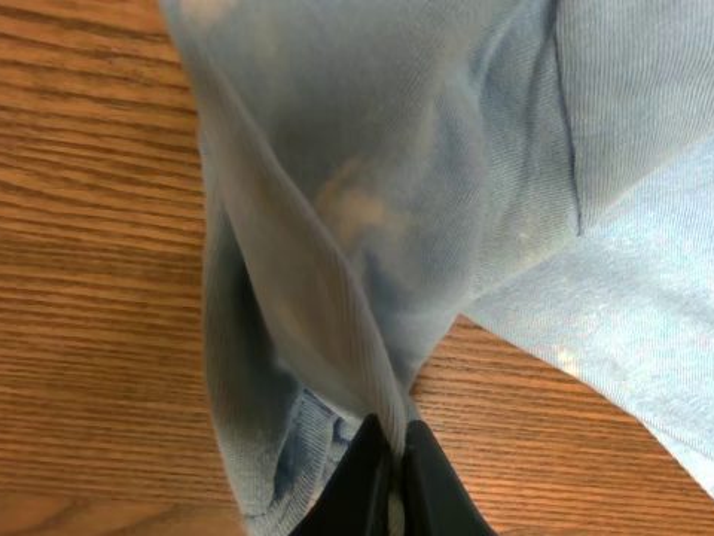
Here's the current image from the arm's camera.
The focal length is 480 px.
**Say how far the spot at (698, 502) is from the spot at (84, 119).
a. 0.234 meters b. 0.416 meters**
a. 0.234 meters

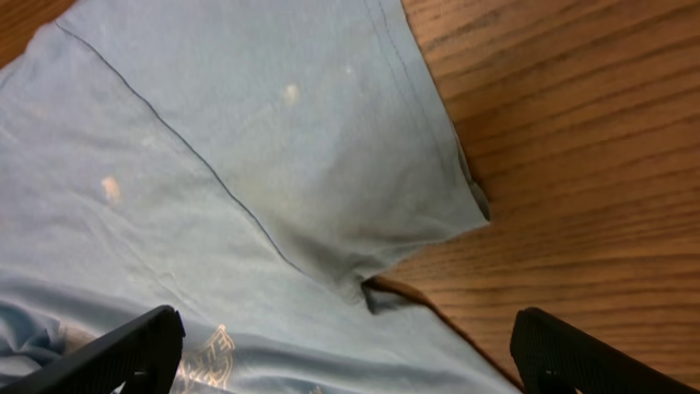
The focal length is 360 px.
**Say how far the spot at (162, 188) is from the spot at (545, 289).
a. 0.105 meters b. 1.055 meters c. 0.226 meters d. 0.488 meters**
c. 0.226 meters

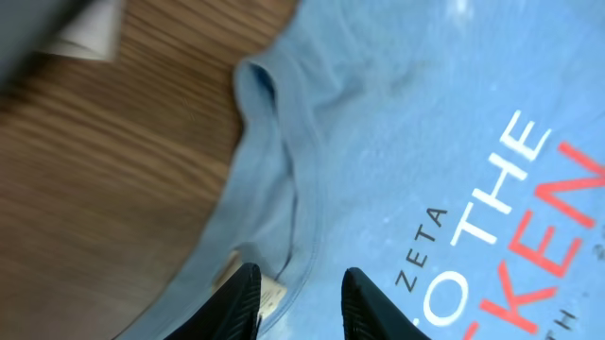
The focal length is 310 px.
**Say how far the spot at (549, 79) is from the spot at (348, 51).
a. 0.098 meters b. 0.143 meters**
b. 0.143 meters

